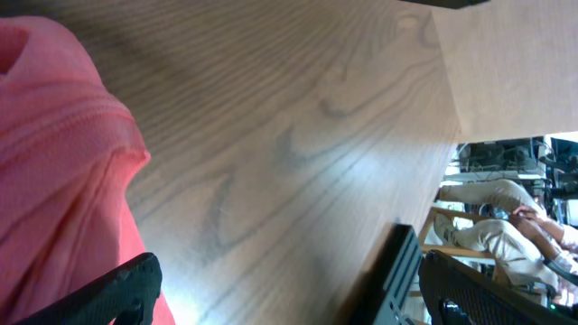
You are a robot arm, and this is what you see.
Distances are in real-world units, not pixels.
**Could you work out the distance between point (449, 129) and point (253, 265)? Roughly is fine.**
roughly 20 in

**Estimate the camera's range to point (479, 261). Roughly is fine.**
roughly 65 in

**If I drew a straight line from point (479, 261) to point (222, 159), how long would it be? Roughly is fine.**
roughly 75 in

